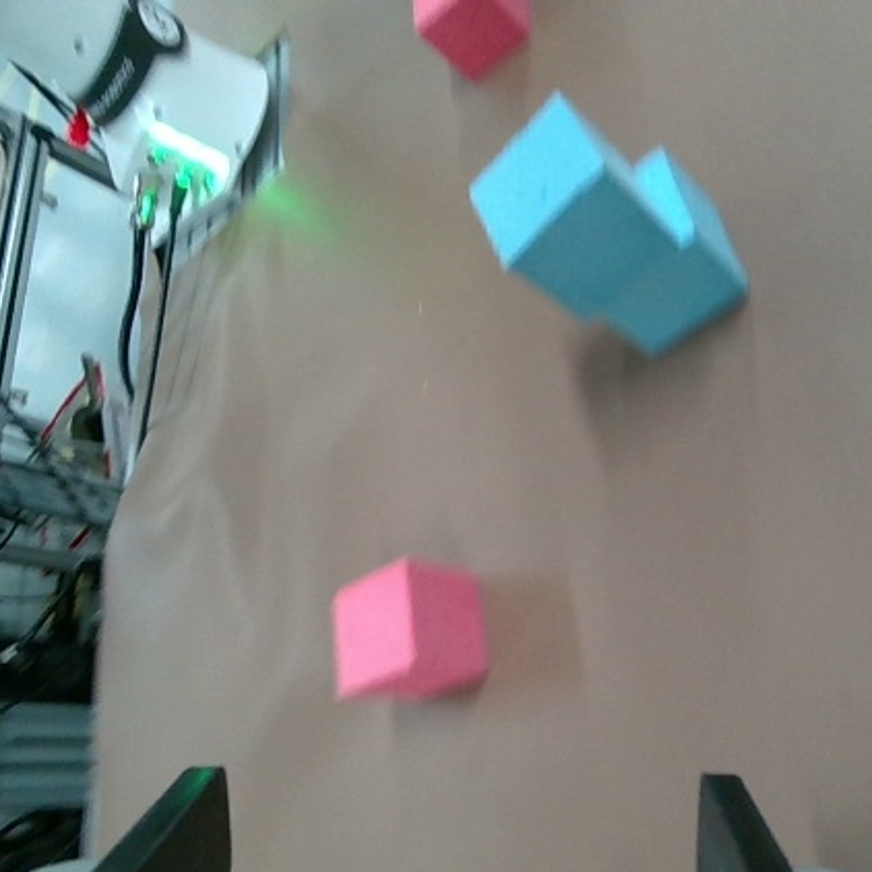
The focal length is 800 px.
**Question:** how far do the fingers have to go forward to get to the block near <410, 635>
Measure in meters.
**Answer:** The block near <410, 635>: 0.243 m.

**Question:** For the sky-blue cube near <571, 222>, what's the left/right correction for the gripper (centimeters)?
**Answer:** 3.3 cm to the right.

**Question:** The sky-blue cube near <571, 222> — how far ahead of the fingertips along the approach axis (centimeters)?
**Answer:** 19.5 cm more.

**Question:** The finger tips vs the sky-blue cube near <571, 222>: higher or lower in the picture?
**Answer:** In the picture, the finger tips appear lower than the sky-blue cube near <571, 222>.

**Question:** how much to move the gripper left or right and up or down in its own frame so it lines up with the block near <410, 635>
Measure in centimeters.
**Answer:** Shift 4.5 cm to the left and 3.8 cm down.

